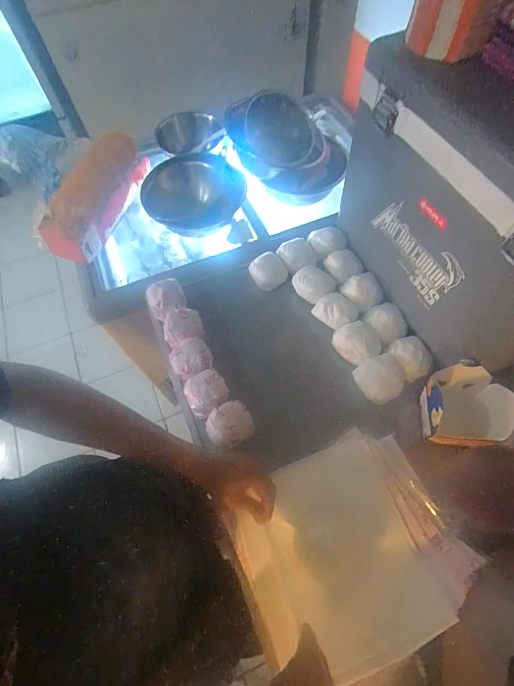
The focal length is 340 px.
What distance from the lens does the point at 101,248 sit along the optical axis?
83.4 centimetres

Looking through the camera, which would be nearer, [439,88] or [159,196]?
[439,88]

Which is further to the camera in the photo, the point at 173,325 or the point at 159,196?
the point at 159,196

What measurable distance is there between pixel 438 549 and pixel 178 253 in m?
0.932

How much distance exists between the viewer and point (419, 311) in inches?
30.58

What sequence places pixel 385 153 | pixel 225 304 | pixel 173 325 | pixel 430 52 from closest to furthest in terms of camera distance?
pixel 430 52
pixel 385 153
pixel 173 325
pixel 225 304

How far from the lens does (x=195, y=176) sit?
83.4cm

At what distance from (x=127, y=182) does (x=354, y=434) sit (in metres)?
0.762

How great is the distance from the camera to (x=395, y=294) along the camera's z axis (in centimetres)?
82.8

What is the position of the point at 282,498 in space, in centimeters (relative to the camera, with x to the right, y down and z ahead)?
(4.1, 25.0, 54.1)

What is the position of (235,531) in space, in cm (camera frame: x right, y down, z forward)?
(-3.4, 29.7, 53.0)

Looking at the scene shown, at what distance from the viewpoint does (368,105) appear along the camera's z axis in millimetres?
552

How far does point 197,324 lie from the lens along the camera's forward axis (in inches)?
27.24

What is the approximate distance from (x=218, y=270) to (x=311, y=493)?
52.8 centimetres

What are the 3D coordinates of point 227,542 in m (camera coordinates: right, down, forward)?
(-0.048, 0.314, 0.531)

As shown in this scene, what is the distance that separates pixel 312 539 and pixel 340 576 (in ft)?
0.202

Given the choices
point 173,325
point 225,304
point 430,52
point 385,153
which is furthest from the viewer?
point 225,304

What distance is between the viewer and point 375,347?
2.215ft

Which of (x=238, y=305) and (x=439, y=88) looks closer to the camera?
(x=439, y=88)

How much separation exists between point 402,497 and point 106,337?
5.548ft

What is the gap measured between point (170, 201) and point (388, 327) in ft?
1.918

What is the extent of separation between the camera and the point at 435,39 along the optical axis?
456 mm

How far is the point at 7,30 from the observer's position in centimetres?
141.2
